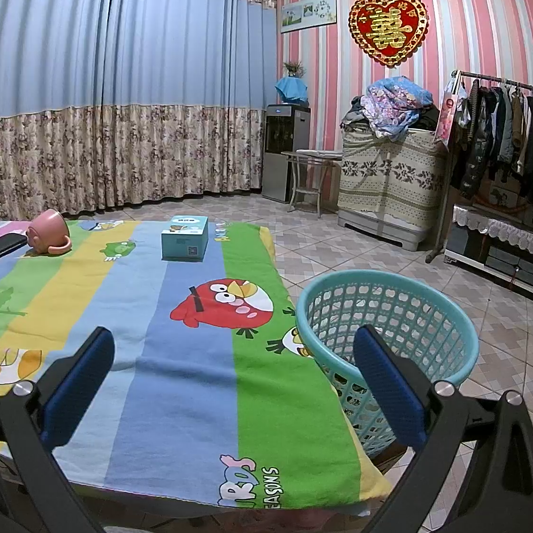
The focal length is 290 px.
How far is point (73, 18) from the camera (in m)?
1.657
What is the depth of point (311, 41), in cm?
254.1
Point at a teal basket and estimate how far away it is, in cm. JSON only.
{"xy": [388, 310], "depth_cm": 42.3}
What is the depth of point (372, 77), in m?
2.162
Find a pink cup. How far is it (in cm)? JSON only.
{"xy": [49, 227], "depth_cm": 47.9}
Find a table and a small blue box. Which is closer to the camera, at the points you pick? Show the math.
Table: pixel (179, 386), depth: about 23.4 cm
Small blue box: pixel (185, 239), depth: about 48.7 cm
Comparison: 23.4 < 48.7
Answer: table
